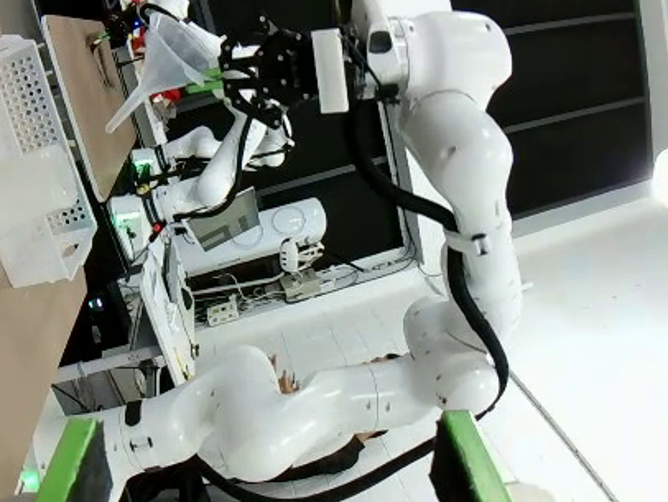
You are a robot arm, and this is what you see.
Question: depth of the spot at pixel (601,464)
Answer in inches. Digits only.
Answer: 107.9

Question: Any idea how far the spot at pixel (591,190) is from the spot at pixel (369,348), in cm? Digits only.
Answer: 263.6

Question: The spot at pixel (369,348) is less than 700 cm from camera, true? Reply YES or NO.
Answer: YES

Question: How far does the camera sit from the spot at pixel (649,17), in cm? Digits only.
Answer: 451.0

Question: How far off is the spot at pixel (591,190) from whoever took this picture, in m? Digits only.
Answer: 5.166

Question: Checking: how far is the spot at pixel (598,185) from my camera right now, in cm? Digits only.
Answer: 516.9

